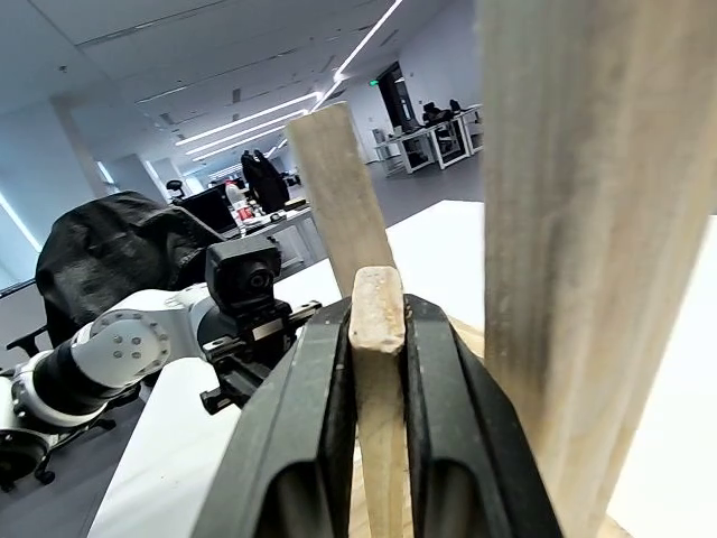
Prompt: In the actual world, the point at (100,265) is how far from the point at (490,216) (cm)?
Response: That's roughly 118.6 cm.

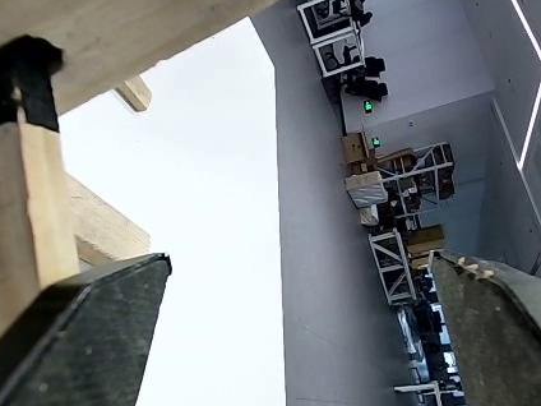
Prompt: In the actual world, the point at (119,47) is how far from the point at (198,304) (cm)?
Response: That's roughly 28.4 cm.

